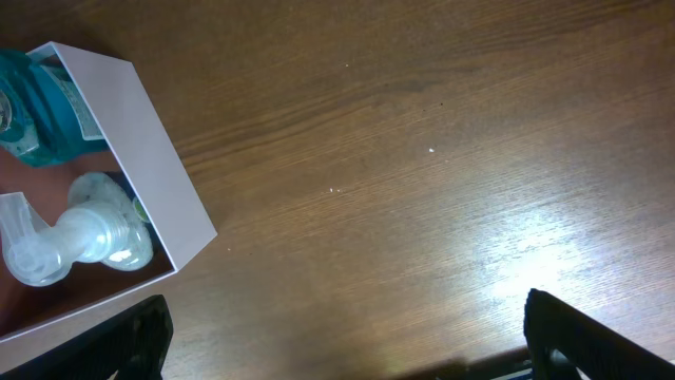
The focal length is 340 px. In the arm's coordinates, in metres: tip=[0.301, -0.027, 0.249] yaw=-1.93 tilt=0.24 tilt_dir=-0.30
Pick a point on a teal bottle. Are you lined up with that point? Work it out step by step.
Teal bottle: pixel (50, 132)
Spot straight below the gripper: (339, 175)
Error right in the picture ≈ -0.190 m
Error up in the picture ≈ 0.046 m
Picture right, in the arm's axes = (cos(yaw), sin(yaw)) = (cos(-1.93), sin(-1.93)) = (-0.352, -0.936)
Picture up, in the arm's axes = (-sin(yaw), cos(yaw)) = (0.936, -0.352)
Move = error right × picture right + error up × picture up = -0.190 × (-0.352, -0.936) + 0.046 × (0.936, -0.352) = (0.110, 0.162) m
Target = tip + move = (0.301, -0.027) + (0.110, 0.162) = (0.411, 0.135) m
Distance to move = √(0.110² + 0.162²) = 0.196 m
Lined up (within 0.02 m)? 0.196 ≥ 0.02, so no
